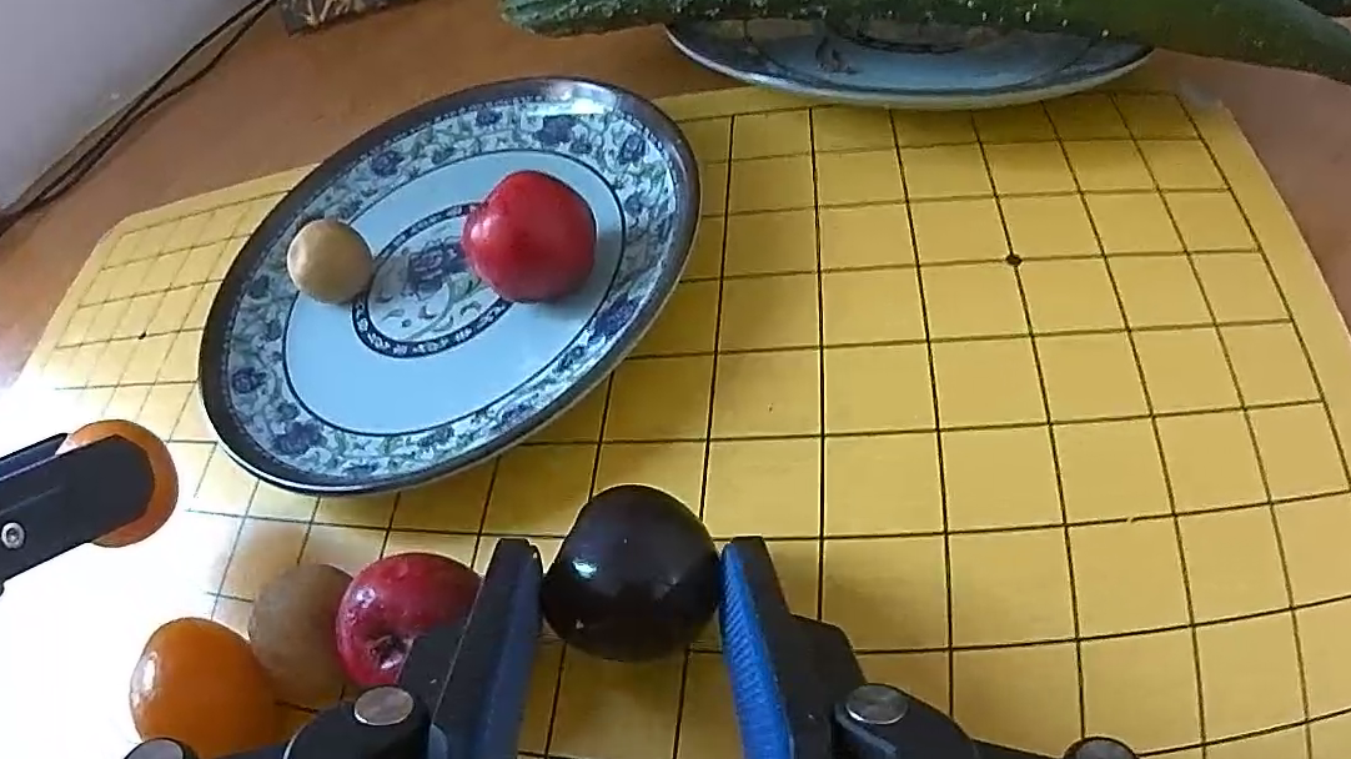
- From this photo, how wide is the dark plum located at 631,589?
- 2.7 centimetres
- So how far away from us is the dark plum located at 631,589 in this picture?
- 11.3 centimetres
